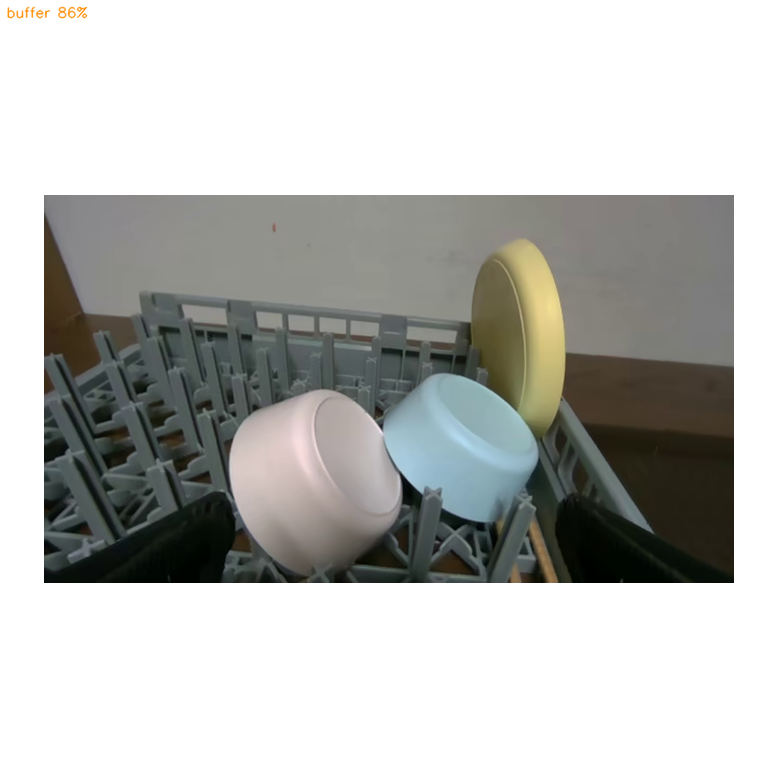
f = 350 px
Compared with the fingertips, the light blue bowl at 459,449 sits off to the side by 4.2 centimeters to the right.
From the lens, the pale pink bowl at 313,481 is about 17.7 centimeters away.
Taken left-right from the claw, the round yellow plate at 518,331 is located 9.6 centimeters to the right.
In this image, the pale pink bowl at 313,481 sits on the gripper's left.
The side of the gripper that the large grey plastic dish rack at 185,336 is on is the left.
